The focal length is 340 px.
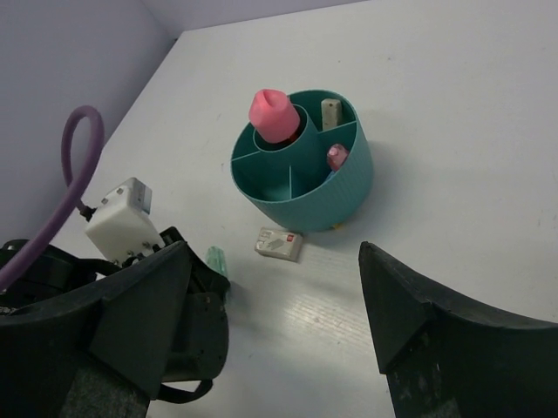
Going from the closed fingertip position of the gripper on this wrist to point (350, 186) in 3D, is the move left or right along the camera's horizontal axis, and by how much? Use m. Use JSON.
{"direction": "right", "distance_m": 0.069}

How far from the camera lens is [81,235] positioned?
61.4 centimetres

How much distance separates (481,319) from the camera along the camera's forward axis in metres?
0.067

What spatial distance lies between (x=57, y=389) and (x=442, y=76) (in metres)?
0.489

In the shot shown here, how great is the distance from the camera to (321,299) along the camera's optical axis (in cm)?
36.4

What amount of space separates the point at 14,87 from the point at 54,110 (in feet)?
0.242

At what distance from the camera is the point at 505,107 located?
378mm

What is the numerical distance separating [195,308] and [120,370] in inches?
4.65

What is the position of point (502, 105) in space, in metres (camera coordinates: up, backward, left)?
(0.113, -0.381, -0.243)

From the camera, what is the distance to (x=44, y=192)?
27.67 inches

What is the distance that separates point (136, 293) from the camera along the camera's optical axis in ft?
0.320

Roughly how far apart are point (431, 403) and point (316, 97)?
35.7 centimetres

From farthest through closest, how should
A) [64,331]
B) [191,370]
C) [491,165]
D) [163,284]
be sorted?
[491,165] → [191,370] → [163,284] → [64,331]

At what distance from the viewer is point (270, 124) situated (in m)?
0.311

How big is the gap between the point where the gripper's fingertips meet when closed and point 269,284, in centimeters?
26.1

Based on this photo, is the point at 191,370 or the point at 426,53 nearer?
the point at 191,370

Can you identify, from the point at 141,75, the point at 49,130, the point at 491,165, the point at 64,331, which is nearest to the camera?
the point at 64,331

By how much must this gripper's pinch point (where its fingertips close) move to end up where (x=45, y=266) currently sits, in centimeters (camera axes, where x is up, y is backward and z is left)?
(-1.5, -4.5, 13.3)

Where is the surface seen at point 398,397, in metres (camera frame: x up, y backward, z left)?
(-0.055, -0.098, -0.032)

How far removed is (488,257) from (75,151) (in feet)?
2.596

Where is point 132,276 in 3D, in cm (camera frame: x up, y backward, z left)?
(-2.1, -10.0, 4.6)

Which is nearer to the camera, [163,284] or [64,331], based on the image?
[64,331]

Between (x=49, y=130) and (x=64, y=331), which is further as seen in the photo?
(x=49, y=130)

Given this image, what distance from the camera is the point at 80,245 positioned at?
602mm

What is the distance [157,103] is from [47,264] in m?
0.609

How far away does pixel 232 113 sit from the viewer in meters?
0.593

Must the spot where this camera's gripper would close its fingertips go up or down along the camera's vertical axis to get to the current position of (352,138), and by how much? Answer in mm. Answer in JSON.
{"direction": "up", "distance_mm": 89}
